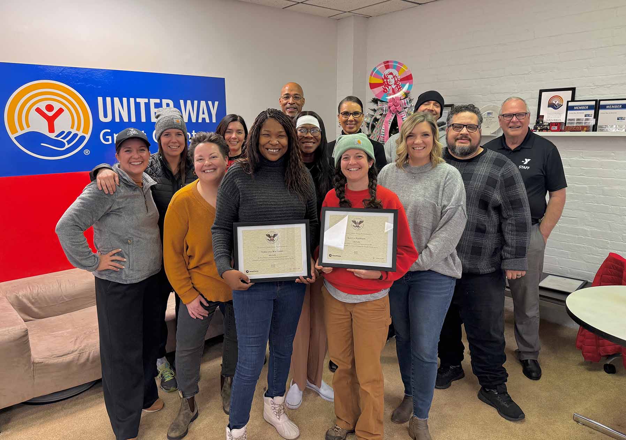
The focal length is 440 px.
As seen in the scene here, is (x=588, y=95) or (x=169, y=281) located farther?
(x=588, y=95)

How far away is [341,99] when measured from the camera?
234 inches

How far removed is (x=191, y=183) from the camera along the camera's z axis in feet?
7.84

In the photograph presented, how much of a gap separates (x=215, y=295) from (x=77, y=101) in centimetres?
251

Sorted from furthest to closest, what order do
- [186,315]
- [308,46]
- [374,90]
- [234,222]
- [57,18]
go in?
[308,46] > [374,90] > [57,18] > [186,315] > [234,222]

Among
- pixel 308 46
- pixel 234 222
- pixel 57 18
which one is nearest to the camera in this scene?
pixel 234 222

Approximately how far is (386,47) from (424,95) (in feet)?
7.66

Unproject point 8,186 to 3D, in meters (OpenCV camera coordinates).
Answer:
(-2.42, -0.26, 3.49)

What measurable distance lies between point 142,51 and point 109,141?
0.90 meters

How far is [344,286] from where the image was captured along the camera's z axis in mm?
2094

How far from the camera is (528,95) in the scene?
4176 mm

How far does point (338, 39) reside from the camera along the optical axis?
18.7 ft

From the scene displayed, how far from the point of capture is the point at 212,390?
2.89m

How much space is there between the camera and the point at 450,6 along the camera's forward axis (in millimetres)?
4715

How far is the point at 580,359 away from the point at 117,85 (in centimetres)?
444

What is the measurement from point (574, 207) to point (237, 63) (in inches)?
144

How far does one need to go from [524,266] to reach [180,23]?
3770 millimetres

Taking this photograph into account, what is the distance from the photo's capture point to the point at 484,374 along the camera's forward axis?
2.72 meters

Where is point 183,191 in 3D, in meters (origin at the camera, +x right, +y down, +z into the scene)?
(-0.64, -0.14, 2.16)

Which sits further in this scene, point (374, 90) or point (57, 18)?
point (374, 90)

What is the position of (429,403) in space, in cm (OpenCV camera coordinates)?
(61, 96, 231)

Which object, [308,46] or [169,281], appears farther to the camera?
[308,46]

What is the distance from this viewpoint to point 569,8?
3.81 metres
